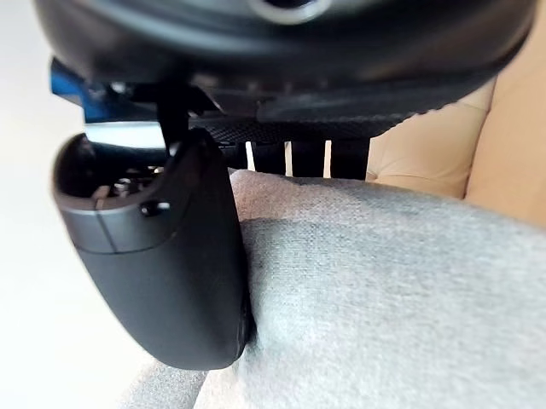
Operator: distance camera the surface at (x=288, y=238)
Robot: 0.076 metres.
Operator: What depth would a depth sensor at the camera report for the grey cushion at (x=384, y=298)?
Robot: 0.067 metres.
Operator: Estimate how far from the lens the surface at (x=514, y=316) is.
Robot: 0.058 metres.
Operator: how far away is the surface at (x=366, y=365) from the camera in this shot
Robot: 0.064 metres.
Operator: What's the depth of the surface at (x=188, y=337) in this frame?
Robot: 0.068 metres.
